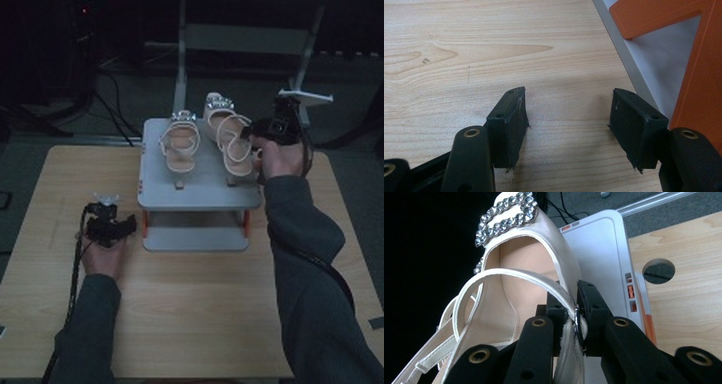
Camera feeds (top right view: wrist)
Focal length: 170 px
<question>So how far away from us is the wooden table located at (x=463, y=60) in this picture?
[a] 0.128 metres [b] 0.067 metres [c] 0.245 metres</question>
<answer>[a] 0.128 metres</answer>
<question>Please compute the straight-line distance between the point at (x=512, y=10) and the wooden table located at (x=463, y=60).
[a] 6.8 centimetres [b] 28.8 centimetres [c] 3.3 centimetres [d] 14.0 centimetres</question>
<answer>[a] 6.8 centimetres</answer>
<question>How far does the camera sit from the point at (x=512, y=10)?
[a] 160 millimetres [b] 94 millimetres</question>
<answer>[a] 160 millimetres</answer>
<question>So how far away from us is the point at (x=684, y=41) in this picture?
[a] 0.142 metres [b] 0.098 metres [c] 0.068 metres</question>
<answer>[a] 0.142 metres</answer>
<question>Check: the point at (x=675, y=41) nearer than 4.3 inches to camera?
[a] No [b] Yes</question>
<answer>[a] No</answer>
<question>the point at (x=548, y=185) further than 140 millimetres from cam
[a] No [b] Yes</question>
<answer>[a] No</answer>
